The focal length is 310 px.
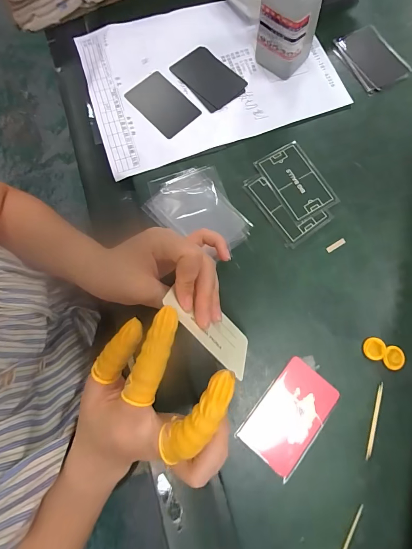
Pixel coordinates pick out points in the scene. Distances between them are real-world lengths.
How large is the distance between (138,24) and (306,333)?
17.15 inches

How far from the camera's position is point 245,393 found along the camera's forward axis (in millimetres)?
312

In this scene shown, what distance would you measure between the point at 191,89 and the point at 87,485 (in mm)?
407

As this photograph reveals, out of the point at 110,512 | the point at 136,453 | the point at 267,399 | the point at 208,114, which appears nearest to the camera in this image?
the point at 136,453

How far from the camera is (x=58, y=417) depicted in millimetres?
327

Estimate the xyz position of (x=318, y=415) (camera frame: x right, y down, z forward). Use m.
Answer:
(0.108, 0.124, 0.302)

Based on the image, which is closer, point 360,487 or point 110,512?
point 360,487

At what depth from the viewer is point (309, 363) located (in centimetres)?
30.9

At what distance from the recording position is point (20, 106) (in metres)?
1.29

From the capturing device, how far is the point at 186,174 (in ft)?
1.12

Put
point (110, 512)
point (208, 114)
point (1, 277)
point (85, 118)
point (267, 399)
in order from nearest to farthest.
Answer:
point (1, 277), point (267, 399), point (208, 114), point (85, 118), point (110, 512)

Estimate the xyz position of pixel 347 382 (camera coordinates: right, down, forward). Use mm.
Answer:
(137, 97, 301)

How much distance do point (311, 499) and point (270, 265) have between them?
0.670 feet

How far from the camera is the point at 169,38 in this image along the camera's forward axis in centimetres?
37.6

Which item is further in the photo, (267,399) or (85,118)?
(85,118)

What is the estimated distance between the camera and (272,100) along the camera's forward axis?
34.7cm

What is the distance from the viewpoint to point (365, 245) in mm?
317

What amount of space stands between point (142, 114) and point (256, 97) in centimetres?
14.1

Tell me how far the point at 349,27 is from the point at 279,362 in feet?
1.41

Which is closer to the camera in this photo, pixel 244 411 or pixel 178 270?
pixel 178 270

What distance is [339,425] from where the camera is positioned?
0.978ft

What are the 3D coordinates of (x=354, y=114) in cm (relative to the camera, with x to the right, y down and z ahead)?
(18.1, -19.5, 33.1)

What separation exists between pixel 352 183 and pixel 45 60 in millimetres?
1541
